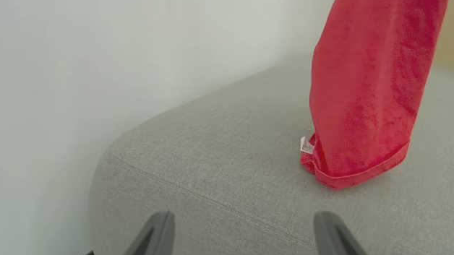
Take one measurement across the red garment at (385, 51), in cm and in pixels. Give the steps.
Physical size ≈ 10.9 cm
Endpoints: (321, 35), (431, 64)
Size in pixels = sqrt((431 - 321)^2 + (64 - 35)^2) = 114 px
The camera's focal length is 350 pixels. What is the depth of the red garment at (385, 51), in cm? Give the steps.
Distance = focal length * physical size / size in pixels = 350 * 10.9 / 114 = 33.5 cm
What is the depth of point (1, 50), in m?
0.412
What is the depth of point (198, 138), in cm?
48.2
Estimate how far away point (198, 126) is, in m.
0.507
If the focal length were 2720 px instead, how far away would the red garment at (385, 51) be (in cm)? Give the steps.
Distance = focal length * physical size / size in pixels = 2720 * 10.9 / 114 = 260.1 cm
